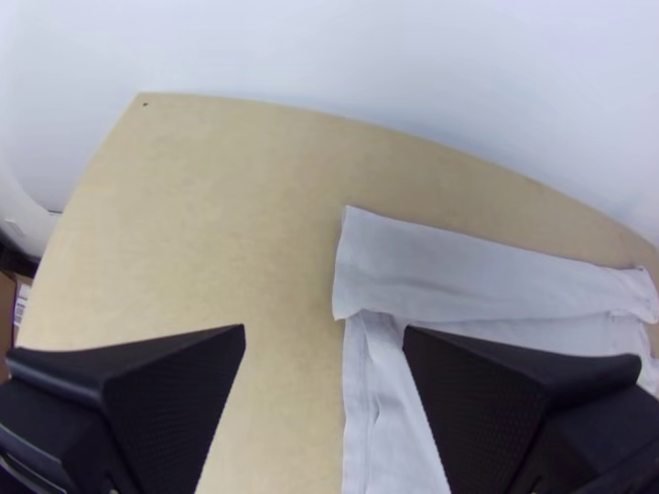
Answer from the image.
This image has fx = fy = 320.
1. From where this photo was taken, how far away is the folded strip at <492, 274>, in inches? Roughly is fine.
12
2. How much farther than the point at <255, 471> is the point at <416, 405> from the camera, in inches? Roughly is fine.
2
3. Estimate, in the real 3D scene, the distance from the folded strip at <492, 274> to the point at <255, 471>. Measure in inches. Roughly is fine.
11
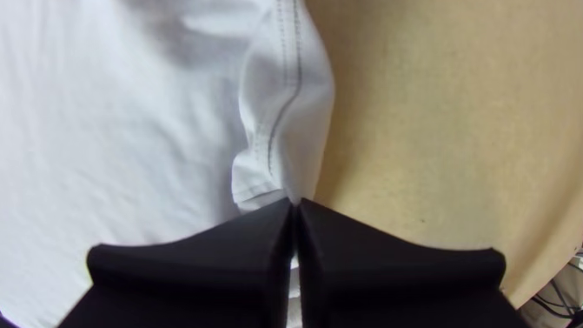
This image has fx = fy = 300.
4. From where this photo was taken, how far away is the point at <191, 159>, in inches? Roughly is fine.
7
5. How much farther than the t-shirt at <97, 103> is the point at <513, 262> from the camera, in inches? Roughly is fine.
4
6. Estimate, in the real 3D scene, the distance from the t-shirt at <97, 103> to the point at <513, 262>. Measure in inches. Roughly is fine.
16
